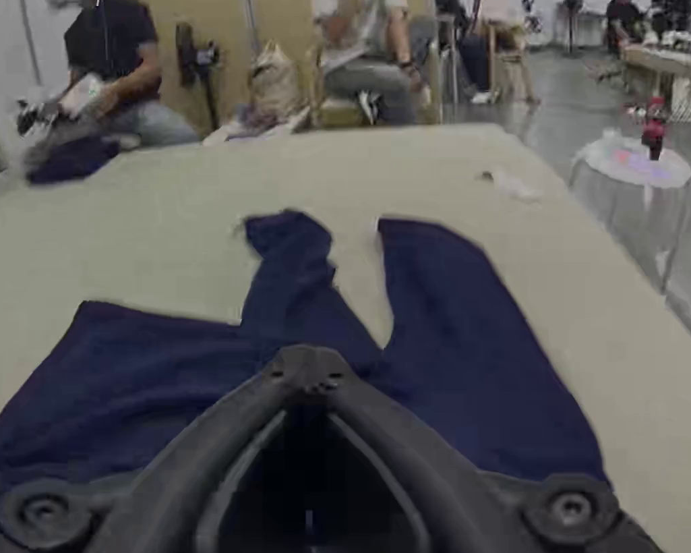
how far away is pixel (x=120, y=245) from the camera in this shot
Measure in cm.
62.5
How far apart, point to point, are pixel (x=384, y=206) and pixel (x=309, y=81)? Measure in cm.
150.0
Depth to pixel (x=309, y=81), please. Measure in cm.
184.2
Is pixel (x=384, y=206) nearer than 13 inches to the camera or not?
No.
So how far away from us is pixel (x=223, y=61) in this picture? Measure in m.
1.799
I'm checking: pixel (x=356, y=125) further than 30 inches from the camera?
Yes.
